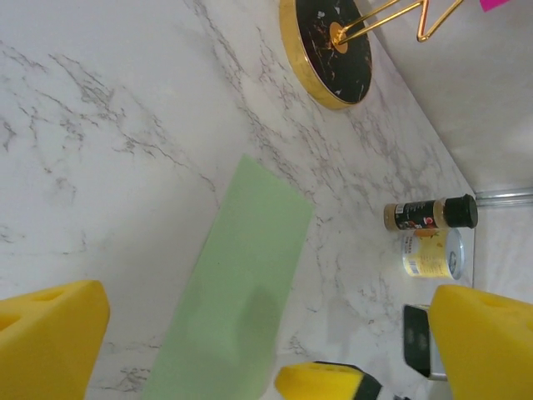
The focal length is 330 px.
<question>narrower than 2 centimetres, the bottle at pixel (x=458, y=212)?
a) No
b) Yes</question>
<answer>a) No</answer>
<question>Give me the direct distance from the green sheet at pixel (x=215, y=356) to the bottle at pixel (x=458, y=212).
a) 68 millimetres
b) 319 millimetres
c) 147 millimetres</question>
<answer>b) 319 millimetres</answer>
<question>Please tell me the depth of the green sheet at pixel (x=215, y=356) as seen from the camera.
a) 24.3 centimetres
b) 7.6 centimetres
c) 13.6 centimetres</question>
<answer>a) 24.3 centimetres</answer>
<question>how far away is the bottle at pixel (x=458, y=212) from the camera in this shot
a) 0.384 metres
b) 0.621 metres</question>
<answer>a) 0.384 metres</answer>
